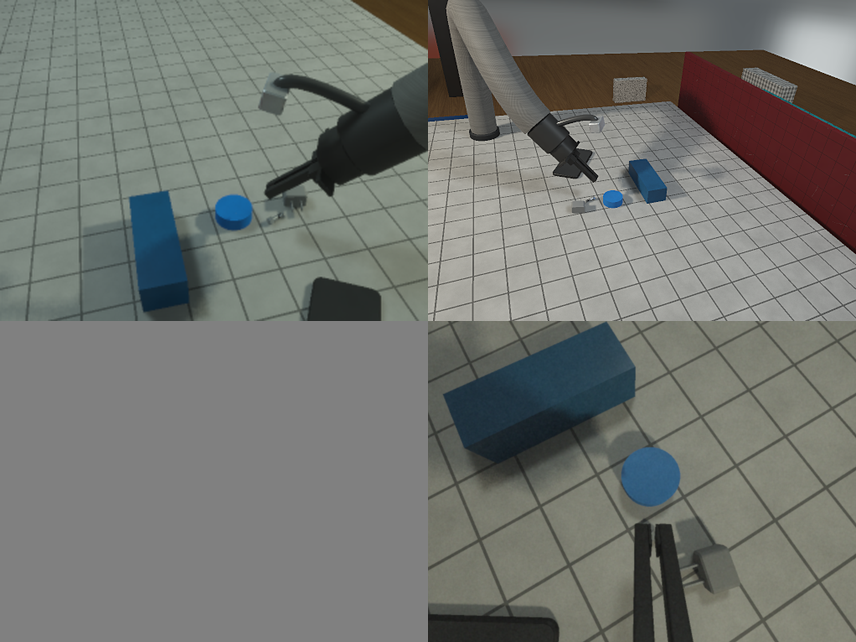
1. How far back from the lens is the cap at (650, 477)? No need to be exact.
Around 18 centimeters.
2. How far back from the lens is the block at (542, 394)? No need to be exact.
Around 17 centimeters.
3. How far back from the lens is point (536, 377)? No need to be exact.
Around 17 centimeters.
